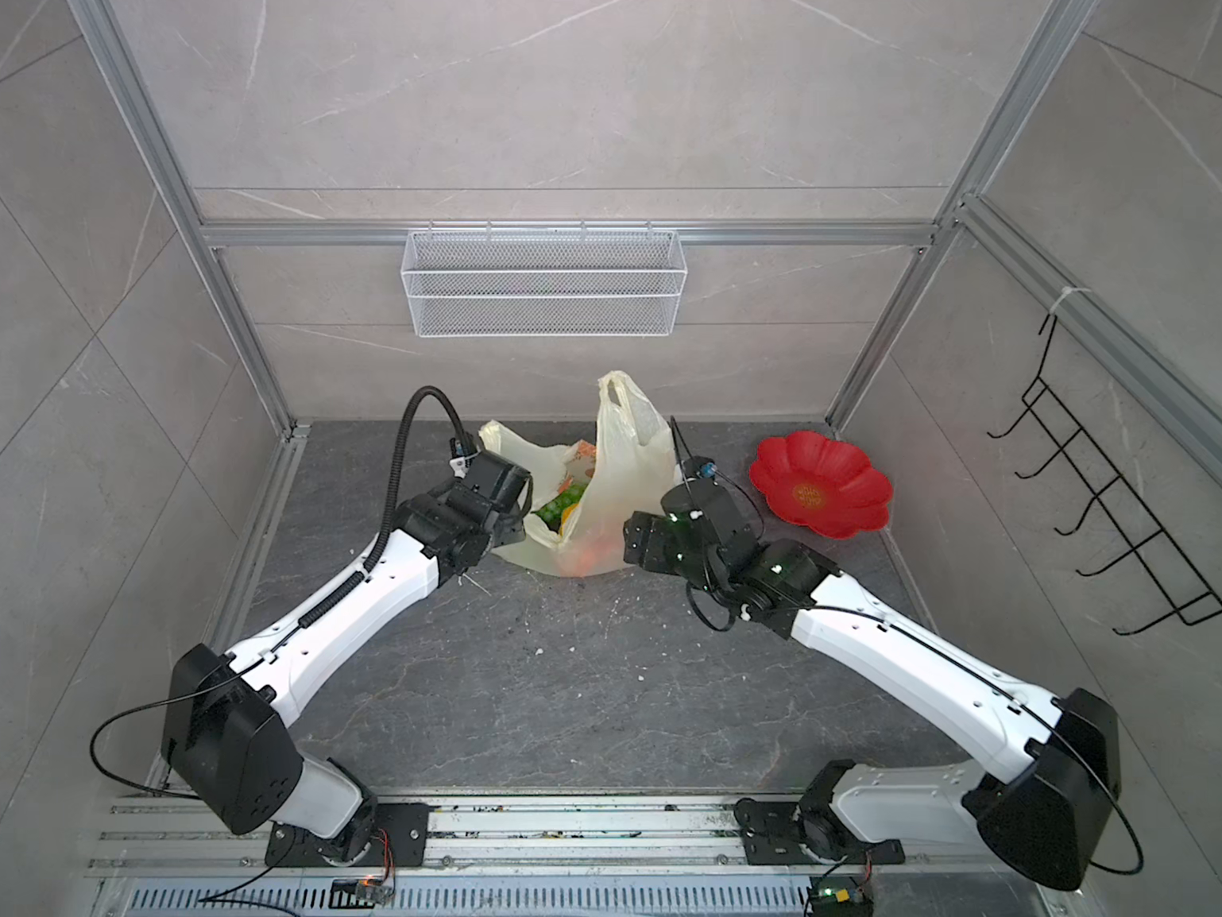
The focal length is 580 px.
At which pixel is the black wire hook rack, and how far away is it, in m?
(1192, 599), 0.592 m
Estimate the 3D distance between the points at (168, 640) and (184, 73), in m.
0.81
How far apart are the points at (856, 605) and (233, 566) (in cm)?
100.8
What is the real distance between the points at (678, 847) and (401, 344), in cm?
93.1
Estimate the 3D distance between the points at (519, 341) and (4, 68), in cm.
75.7
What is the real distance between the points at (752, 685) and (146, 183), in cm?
116.1
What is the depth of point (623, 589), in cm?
97.9
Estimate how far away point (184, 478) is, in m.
0.92
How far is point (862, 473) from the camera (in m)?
1.11
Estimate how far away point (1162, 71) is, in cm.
63.0
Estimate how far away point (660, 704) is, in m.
0.86
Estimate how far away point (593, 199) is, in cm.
89.8
